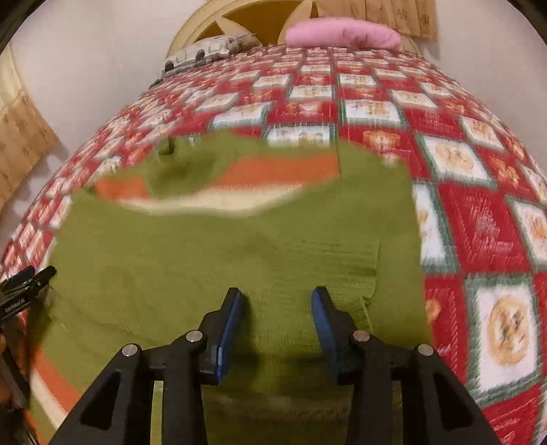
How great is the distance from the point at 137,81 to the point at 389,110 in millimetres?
2259

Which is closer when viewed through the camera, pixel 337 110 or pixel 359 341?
pixel 359 341

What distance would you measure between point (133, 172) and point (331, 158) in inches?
9.86

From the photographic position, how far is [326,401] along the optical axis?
7.8cm

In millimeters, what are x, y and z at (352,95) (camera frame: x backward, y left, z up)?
(-313, -131, 217)

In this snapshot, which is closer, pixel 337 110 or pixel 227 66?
pixel 337 110

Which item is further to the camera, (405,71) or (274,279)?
(405,71)

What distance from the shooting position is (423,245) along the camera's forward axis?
13.1 cm

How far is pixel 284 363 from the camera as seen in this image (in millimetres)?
95

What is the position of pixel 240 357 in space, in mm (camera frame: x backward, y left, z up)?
(-100, 18, -71)

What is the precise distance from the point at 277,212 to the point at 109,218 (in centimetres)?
18.5

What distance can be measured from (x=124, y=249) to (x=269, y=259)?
0.129 meters

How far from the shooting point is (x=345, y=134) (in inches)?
8.96

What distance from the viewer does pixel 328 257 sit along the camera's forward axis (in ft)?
0.404

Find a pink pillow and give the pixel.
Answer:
(341, 33)

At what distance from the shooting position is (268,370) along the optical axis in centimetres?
9.3

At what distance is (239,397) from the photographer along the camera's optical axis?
0.085 metres

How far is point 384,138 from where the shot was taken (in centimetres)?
21.4
